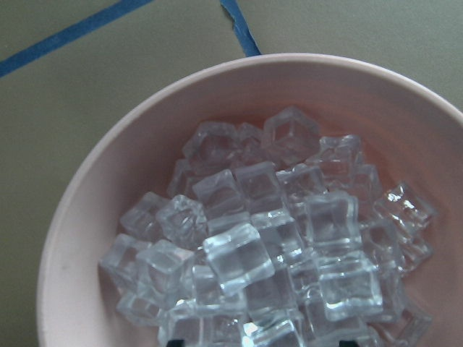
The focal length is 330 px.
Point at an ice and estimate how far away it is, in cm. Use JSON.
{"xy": [239, 258], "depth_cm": 14.4}
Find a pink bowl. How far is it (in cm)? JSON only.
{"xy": [410, 130], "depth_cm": 15.2}
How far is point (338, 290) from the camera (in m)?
0.15
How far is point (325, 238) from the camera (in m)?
0.16
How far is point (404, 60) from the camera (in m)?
0.23
